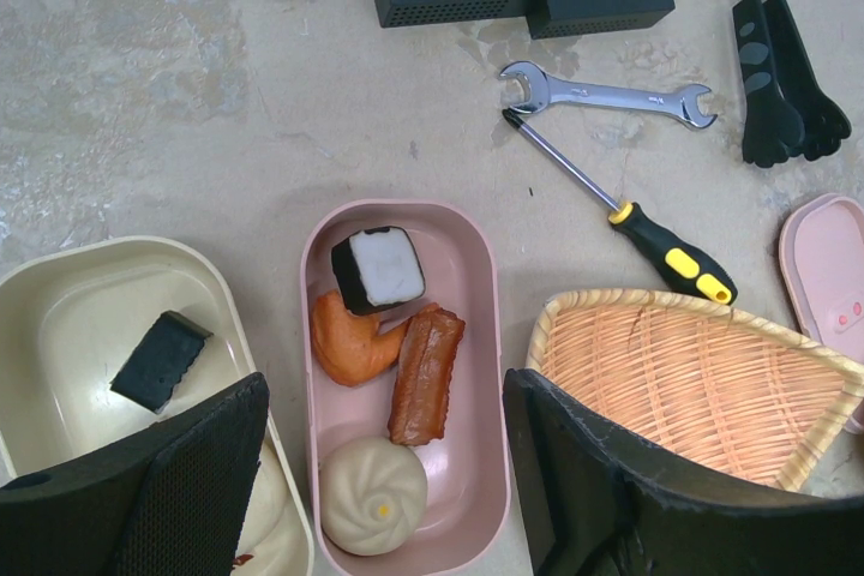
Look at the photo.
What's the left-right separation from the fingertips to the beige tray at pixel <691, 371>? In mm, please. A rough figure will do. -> Right by 188 mm
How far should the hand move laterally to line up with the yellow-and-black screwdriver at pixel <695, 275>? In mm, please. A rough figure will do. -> Right by 186 mm
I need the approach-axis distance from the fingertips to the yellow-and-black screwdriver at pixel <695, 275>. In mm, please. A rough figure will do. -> 148 mm
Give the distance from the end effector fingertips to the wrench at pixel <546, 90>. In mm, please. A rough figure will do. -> 254 mm
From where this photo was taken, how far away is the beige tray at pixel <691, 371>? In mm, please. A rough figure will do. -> 341 mm
